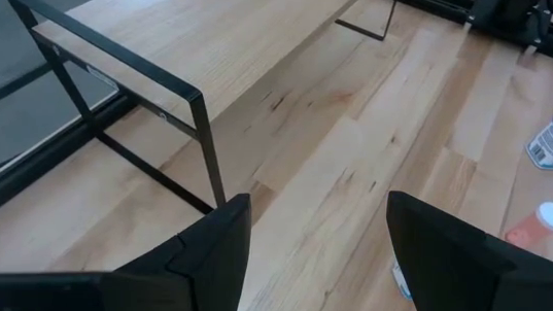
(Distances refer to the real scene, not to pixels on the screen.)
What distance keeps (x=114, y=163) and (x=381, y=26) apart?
47.3 centimetres

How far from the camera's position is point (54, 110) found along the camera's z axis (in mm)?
1646

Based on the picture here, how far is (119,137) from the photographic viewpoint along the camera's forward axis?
413mm

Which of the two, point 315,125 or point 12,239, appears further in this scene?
point 315,125

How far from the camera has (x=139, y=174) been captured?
1.257 ft

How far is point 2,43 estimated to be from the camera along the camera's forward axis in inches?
76.90

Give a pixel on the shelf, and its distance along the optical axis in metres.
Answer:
(225, 33), 0.297 metres

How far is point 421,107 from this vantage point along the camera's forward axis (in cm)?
45.6

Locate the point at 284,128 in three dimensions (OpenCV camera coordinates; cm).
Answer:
(1.1, -3.5, 42.7)

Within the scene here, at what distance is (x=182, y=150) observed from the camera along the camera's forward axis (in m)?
0.402

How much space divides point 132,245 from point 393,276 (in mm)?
258

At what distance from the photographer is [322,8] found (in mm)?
326

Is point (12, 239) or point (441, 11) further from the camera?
point (441, 11)

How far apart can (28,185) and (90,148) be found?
0.234 feet

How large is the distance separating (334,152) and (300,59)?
18.1 cm

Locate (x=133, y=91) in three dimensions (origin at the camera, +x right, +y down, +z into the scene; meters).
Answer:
(-0.107, -0.048, 0.252)

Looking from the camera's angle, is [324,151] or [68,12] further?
[324,151]

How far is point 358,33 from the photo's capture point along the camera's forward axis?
0.555 m
